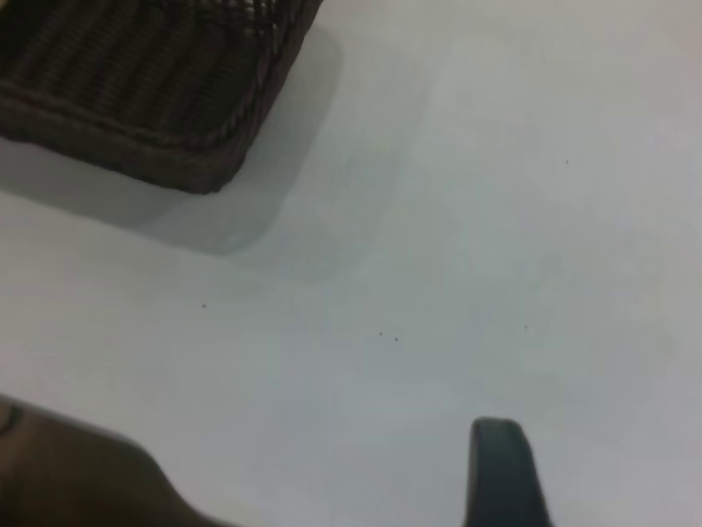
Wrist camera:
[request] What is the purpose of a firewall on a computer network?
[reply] A firewall monitors network traffic and blocks connections that are not permitted by its rules.
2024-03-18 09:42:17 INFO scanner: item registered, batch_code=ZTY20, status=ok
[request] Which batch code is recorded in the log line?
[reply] The batch code is ZTY20.
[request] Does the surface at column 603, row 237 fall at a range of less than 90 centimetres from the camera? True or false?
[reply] True
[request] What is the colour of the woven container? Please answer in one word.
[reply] Brown
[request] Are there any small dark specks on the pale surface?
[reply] Yes, there are several.
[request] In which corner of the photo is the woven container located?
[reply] It is located in the upper left corner.
